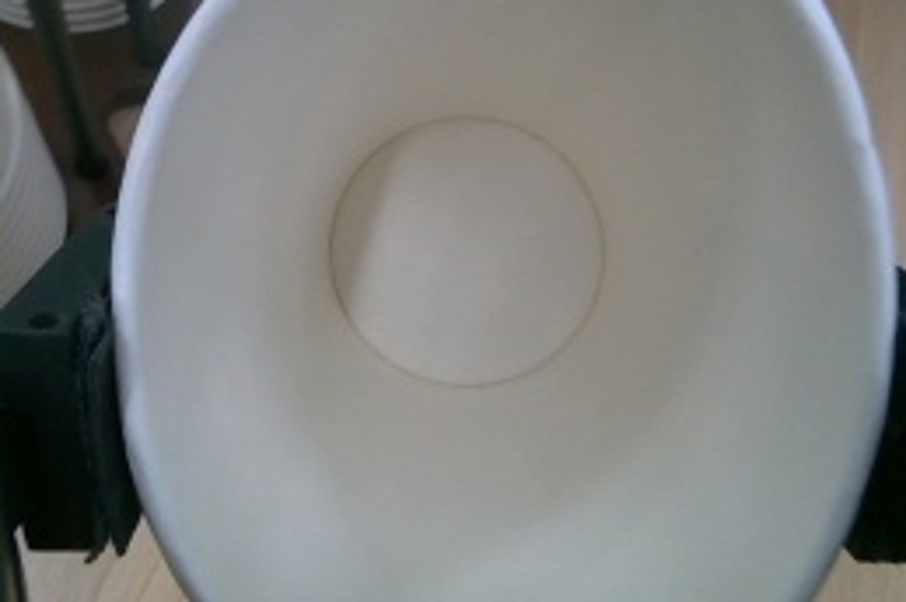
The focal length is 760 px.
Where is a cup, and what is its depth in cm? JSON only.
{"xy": [501, 264], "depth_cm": 12.6}
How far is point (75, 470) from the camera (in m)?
0.068
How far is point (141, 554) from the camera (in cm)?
18.0
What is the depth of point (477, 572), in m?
0.083
